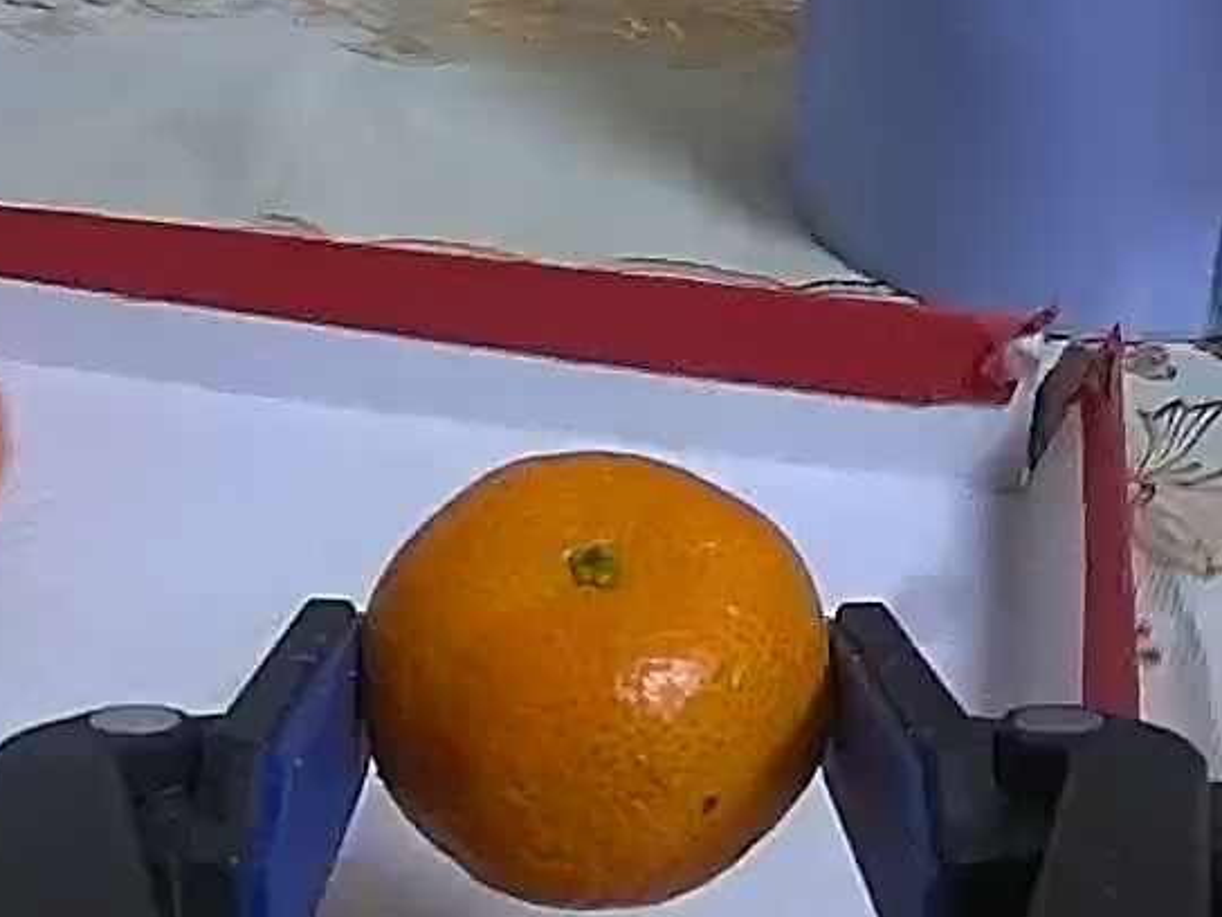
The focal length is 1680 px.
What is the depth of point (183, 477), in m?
0.314
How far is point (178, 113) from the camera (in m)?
0.473
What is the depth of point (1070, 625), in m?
0.256
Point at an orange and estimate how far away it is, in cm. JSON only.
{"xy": [598, 677], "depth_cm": 12.4}
